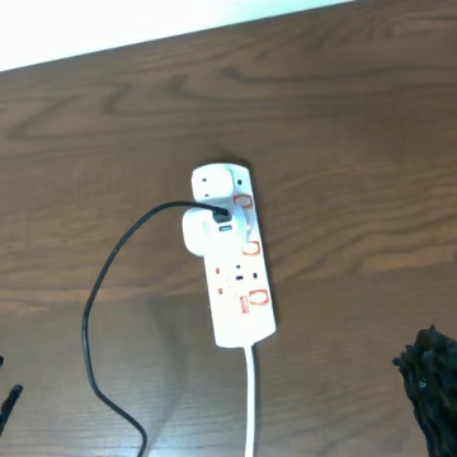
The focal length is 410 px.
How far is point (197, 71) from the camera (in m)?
0.551
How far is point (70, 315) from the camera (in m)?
0.497
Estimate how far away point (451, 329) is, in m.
0.429
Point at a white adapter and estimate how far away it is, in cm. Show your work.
Pixel: (221, 240)
Edge pixels: (209, 164), (242, 346)
Size in the image = √((242 − 209)² + (346 − 164)²) = 185 px
Physical size ≈ 20.7 cm
Depth = focal length × physical size ÷ size in the image = 410 × 20.7 ÷ 185 = 45.9 cm
